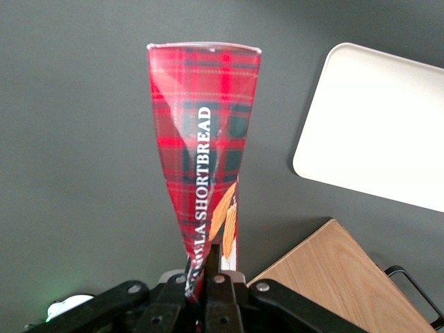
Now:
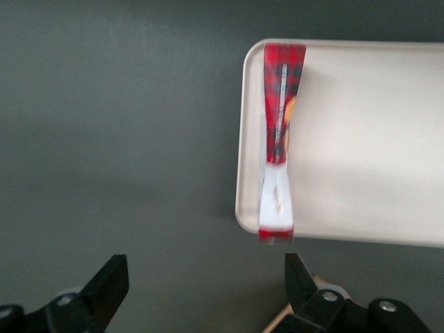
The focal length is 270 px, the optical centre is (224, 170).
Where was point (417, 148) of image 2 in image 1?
[423, 139]
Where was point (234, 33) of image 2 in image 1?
[325, 33]
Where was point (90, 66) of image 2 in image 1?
[212, 31]
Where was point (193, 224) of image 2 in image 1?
[258, 166]
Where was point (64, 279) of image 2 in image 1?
[142, 194]
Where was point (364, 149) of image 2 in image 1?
[389, 133]
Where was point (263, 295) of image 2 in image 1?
[294, 227]
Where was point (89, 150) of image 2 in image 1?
hidden
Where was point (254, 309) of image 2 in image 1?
[284, 237]
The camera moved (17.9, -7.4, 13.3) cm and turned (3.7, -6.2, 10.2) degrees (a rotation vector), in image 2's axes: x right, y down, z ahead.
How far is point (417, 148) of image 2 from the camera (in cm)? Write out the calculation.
In image 1: (423, 139)
Lens distortion: small
With the camera's turn undone = (423, 139) rotated by (-3.7, 6.2, -10.2) degrees = (462, 114)
Shift in x = 462 − 417 = 45 px
Pixels from centre = 462 − 224 = 238 px
Depth = (focal length × move right − pixels from centre × move ahead) ÷ shift = (270 × 17.9 − 238 × 13.3) ÷ 45 = (4833 − 3165.4) ÷ 45 = 1667.6 ÷ 45 = 37.1 cm
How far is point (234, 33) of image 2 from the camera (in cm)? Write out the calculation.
In image 1: (325, 33)
Lens distortion: small
With the camera's turn undone = (325, 33) rotated by (-3.7, 6.2, -10.2) degrees = (331, 31)
Shift in x = 331 − 234 = 97 px
Pixels from centre = 331 − 224 = 107 px
Depth = (focal length × move right − pixels from centre × move ahead) ÷ shift = (270 × 17.9 − 107 × 13.3) ÷ 97 = (4833 − 1423.1) ÷ 97 = 3409.9 ÷ 97 = 35.2 cm
